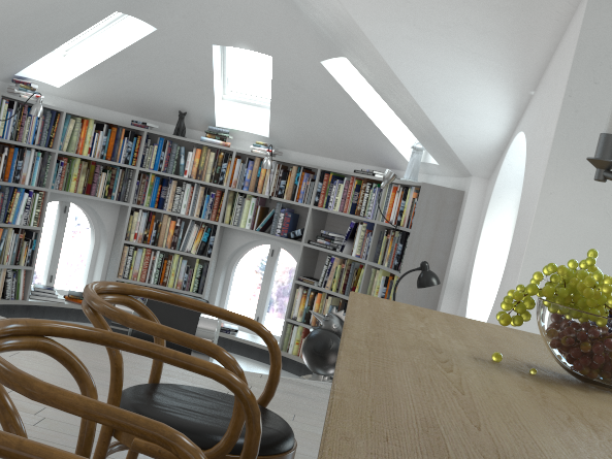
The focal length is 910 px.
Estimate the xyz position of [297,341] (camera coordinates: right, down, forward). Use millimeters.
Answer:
(-84, 1117, 9064)

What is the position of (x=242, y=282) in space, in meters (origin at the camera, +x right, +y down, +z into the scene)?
(-2.23, 1.83, 31.73)

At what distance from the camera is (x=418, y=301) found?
296 inches

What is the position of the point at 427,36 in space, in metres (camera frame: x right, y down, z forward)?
(0.73, -1.17, 5.66)

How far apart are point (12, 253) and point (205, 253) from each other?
2.11 metres

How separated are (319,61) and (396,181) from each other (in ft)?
4.13

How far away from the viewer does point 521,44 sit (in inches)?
218

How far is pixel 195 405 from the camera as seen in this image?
88.6 inches

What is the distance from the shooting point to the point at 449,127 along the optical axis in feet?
21.7

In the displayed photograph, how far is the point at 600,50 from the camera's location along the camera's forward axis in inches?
194

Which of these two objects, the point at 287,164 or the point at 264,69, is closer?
the point at 287,164

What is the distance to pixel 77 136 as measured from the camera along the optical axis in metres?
8.82

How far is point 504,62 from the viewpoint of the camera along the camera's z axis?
5.74 m

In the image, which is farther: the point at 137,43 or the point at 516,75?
the point at 137,43

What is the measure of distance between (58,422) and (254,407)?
193 centimetres

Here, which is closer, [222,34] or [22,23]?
[22,23]

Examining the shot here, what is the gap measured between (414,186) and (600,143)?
6808 millimetres

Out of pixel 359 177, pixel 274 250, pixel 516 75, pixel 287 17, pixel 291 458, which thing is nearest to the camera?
pixel 291 458

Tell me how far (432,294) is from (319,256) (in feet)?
6.72

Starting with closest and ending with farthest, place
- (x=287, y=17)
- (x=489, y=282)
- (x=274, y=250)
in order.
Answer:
(x=489, y=282), (x=287, y=17), (x=274, y=250)

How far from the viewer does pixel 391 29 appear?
18.6 ft

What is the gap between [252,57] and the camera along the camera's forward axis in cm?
2252

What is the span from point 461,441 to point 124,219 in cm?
837
